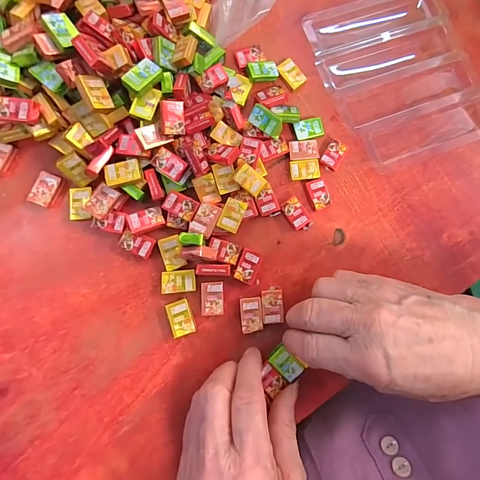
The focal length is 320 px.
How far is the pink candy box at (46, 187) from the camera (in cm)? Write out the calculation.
Endpoints: (53, 174), (36, 205)
True size ≈ 2.7 cm
Size in pixels = √((53 - 36)² + (205 - 174)²) = 35 px
Depth = focal length · true size / size in pixels = 320 · 2.7 / 35 = 24.7 cm
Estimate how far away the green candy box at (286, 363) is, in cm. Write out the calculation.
Endpoints: (273, 351), (299, 377)
True size ≈ 2.8 cm
Size in pixels = √((299 - 273)² + (377 - 351)²) = 37 px
Depth = focal length · true size / size in pixels = 320 · 2.8 / 37 = 24.2 cm
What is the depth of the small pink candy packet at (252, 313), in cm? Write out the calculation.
Endpoints: (250, 297), (253, 332)
True size ≈ 2.8 cm
Size in pixels = √((253 - 250)² + (332 - 297)²) = 35 px
Depth = focal length · true size / size in pixels = 320 · 2.8 / 35 = 25.6 cm
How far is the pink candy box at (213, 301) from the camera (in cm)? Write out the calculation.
Endpoints: (211, 282), (212, 316)
True size ≈ 2.7 cm
Size in pixels = √((212 - 211)² + (316 - 282)²) = 34 px
Depth = focal length · true size / size in pixels = 320 · 2.7 / 34 = 25.4 cm
